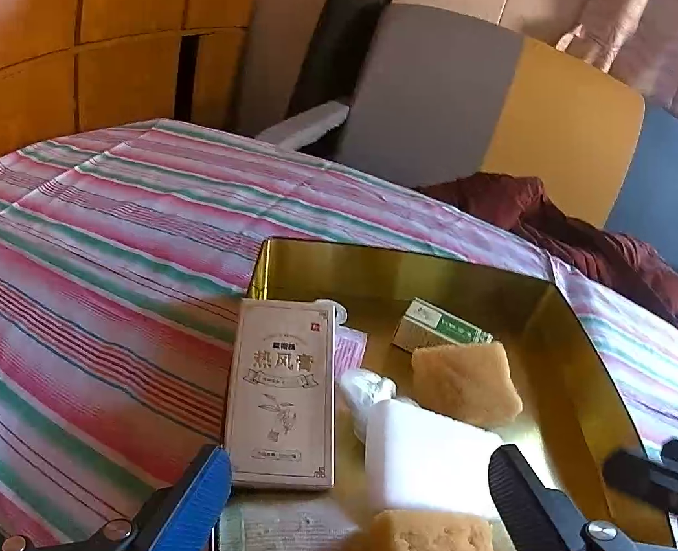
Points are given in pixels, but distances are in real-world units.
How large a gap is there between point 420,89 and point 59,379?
0.997 m

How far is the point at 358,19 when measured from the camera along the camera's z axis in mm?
977

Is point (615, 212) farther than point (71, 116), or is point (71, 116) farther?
point (615, 212)

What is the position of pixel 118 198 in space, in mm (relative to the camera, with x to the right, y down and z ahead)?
(-268, -103, 432)

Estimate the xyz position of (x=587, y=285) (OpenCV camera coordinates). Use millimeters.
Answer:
(343, 3, 479)

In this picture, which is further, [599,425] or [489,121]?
[489,121]

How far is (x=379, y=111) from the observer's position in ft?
3.272

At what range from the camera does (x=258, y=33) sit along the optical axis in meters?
1.226

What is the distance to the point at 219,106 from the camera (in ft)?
4.032

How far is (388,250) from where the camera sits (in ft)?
1.083

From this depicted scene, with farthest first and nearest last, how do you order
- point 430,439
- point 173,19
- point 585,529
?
1. point 173,19
2. point 430,439
3. point 585,529

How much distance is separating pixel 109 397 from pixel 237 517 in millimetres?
138

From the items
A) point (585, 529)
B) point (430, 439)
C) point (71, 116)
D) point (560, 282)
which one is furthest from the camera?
point (71, 116)

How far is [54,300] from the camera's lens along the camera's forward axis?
28.5cm

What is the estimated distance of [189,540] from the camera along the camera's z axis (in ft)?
0.247

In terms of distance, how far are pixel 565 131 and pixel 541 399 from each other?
85.5cm

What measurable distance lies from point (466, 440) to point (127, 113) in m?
1.036

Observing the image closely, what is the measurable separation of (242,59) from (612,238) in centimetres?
127.1

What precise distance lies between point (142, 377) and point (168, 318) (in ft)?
0.201

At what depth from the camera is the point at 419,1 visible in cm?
103.2

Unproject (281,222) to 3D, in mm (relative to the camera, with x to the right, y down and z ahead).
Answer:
(-63, -59, 435)

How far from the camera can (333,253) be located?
0.328 metres

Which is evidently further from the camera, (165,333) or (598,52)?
(598,52)
